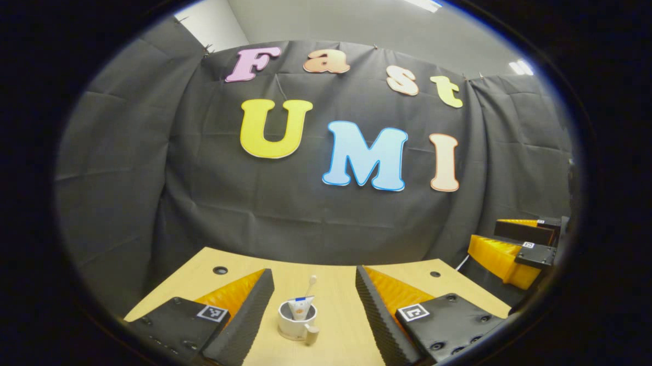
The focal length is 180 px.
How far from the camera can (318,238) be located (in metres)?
0.800

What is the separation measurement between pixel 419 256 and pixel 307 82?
4.039ft

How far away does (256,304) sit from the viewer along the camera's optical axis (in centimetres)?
8.6

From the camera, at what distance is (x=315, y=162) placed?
0.761m

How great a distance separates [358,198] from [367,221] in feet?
0.452

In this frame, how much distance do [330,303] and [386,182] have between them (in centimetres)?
62.4

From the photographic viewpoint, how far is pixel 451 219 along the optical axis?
837 millimetres

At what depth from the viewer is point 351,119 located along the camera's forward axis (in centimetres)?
75.7

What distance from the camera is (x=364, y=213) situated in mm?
801

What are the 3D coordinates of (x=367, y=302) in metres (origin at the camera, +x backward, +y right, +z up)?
(-0.096, 0.032, -0.097)

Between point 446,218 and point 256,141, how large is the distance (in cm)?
112.0

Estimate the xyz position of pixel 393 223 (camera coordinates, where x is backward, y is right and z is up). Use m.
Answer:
(-0.814, 0.338, -0.223)

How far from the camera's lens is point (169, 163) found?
0.697m

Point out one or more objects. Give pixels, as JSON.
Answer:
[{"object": "pale wooden desk", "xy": [338, 339]}, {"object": "white toothbrush", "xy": [311, 282]}, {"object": "handle", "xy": [311, 336]}]

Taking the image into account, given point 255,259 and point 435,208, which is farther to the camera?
point 435,208

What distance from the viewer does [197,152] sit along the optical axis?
0.711m
